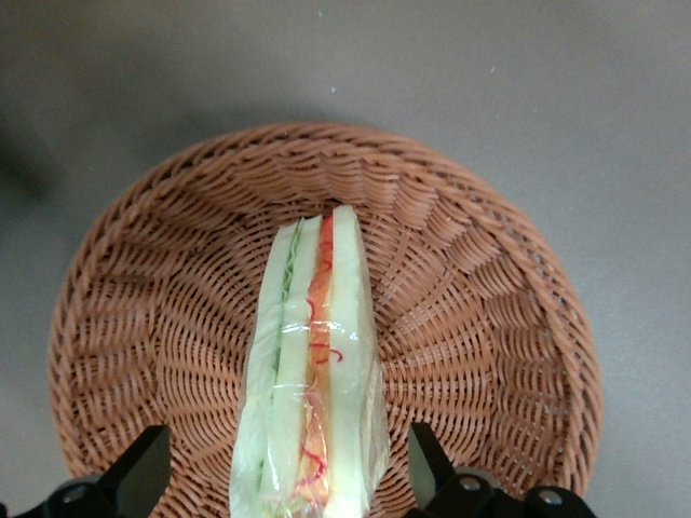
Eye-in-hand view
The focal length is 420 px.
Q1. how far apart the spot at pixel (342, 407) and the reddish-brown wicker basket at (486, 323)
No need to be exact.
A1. They're about 0.12 metres apart.

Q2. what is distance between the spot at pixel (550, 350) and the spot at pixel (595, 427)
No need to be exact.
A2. Roughly 0.04 metres.

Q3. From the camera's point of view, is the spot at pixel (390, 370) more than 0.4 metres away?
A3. No

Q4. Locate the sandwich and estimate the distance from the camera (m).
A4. (313, 367), 0.16 metres

